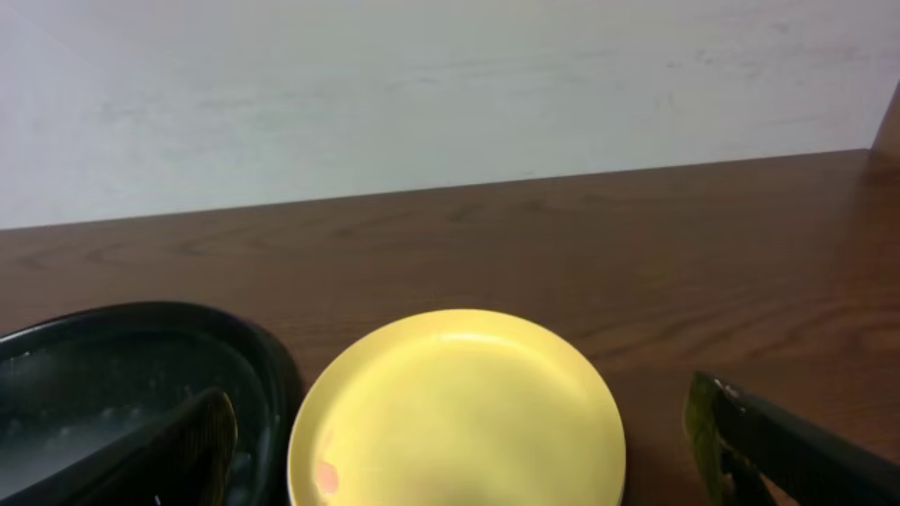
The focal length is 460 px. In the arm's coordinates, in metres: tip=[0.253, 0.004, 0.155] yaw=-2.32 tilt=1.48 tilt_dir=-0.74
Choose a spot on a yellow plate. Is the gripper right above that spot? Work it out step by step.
Yellow plate: at (457, 408)
Spot straight below the gripper: below the image
Error right in the image ≈ -0.009 m
Error up in the image ≈ 0.142 m
Image right, in the arm's axes = (cos(yaw), sin(yaw)) = (cos(-2.32), sin(-2.32)) = (-0.681, -0.732)
Image up, in the arm's axes = (-sin(yaw), cos(yaw)) = (0.732, -0.681)
Move = error right * image right + error up * image up = -0.009 * (-0.681, -0.732) + 0.142 * (0.732, -0.681) = (0.110, -0.090) m
Goal = tip + move = (0.253, 0.004) + (0.110, -0.090) = (0.363, -0.086) m
Length of the move = sqrt(0.110^2 + (-0.090)^2) = 0.142 m
Lined up (within 0.02 m)? 0.142 >= 0.02, so no
